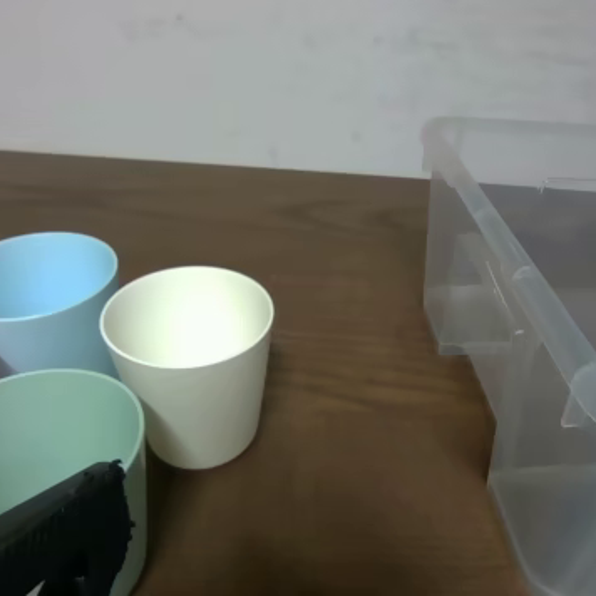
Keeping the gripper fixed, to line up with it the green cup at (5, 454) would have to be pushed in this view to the right.
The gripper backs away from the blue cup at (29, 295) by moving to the right.
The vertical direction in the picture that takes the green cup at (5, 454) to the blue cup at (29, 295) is up.
